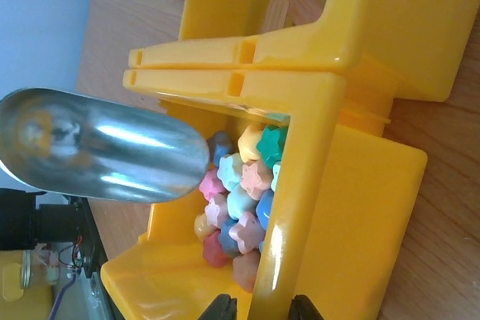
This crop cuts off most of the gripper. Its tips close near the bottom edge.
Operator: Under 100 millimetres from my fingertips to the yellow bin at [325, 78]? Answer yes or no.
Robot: yes
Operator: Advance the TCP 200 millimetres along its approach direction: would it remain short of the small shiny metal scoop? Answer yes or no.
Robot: no
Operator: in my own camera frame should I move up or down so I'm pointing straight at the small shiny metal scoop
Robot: up
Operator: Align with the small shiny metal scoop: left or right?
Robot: left
